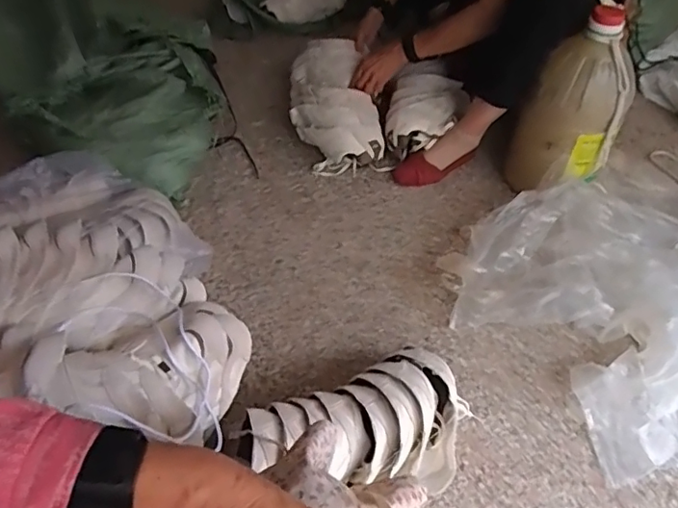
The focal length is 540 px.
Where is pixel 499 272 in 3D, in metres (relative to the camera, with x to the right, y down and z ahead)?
(0.314, 0.037, 1.064)

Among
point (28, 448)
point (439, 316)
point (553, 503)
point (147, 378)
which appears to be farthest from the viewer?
point (439, 316)

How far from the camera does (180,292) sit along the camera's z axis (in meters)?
0.818

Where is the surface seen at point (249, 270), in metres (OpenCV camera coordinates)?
(-0.173, 0.033, 1.054)

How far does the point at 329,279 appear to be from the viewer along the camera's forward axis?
1047mm

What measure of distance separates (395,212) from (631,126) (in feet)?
2.564

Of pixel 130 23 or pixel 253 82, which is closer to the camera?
pixel 130 23

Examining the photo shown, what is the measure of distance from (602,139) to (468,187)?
0.943ft

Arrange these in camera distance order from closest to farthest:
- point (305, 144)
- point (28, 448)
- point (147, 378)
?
1. point (28, 448)
2. point (147, 378)
3. point (305, 144)

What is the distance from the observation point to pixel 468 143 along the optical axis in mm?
1197

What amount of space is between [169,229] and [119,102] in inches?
11.84

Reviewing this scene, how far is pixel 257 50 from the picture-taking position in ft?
4.693

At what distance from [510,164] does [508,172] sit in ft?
0.087

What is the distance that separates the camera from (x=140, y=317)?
0.749m

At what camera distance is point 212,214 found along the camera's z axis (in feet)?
3.672

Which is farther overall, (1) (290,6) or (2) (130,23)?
(1) (290,6)

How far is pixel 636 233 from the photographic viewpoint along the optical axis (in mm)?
1125

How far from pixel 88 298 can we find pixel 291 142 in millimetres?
684

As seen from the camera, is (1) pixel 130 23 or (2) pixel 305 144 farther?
(2) pixel 305 144

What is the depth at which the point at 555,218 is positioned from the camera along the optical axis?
1.117 meters

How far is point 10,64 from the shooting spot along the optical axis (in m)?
1.200

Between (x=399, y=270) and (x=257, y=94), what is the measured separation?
0.576 m

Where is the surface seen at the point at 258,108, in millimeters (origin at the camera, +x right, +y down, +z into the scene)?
(-192, -349, 1302)
